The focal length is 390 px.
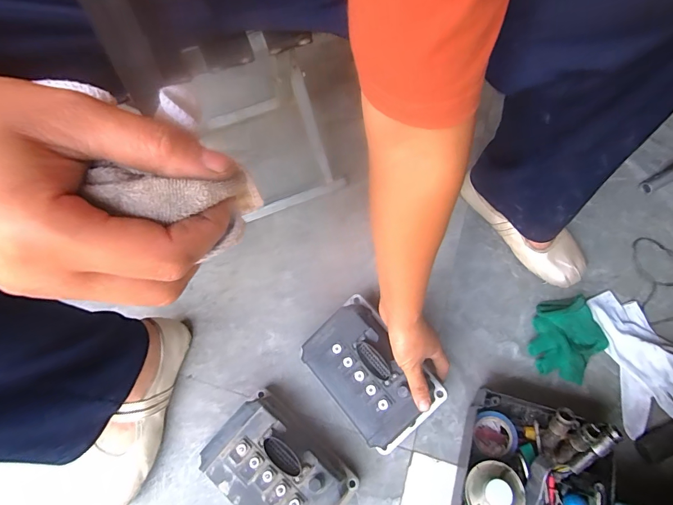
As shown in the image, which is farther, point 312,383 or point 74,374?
point 312,383

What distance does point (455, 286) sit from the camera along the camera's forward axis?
0.63m

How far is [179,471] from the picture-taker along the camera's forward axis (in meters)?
0.55

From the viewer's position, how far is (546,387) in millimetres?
532

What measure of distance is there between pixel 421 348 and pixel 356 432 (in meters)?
0.19

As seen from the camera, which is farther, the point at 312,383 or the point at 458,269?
the point at 458,269

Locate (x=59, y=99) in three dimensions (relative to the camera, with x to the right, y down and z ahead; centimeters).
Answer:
(-10.2, -5.7, 15.4)

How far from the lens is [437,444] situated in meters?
0.52

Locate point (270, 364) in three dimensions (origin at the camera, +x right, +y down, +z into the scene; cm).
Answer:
(-9.7, 16.9, 59.6)

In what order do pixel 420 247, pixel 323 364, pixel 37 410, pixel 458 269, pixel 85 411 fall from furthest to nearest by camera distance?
pixel 458 269 → pixel 323 364 → pixel 85 411 → pixel 37 410 → pixel 420 247

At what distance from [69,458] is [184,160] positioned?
0.46 metres

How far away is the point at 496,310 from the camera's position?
59.4cm

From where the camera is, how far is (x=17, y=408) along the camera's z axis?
0.37m

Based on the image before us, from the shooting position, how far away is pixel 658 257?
587 mm

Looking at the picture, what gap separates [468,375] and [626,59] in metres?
0.44

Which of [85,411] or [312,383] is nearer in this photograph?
[85,411]

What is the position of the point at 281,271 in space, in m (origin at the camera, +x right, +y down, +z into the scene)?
(-0.088, 0.032, 0.658)

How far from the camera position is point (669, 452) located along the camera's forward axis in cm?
44.8

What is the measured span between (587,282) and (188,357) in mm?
646

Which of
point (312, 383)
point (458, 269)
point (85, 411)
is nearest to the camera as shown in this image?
point (85, 411)

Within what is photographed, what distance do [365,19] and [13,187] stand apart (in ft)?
0.59

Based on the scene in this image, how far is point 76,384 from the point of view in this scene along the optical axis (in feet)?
1.38

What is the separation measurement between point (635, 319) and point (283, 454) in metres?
0.54
